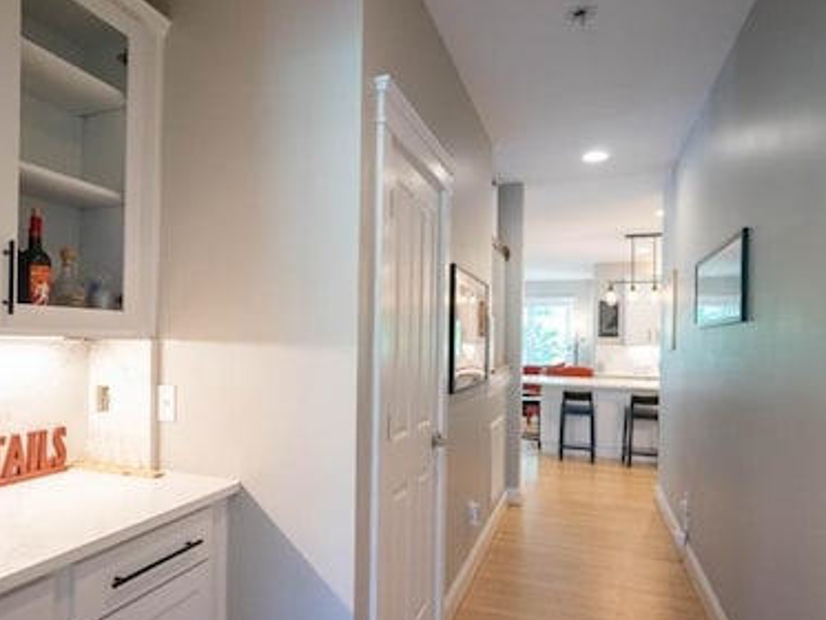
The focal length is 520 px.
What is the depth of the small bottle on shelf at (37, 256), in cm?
142.1
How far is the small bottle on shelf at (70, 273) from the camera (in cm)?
158.4
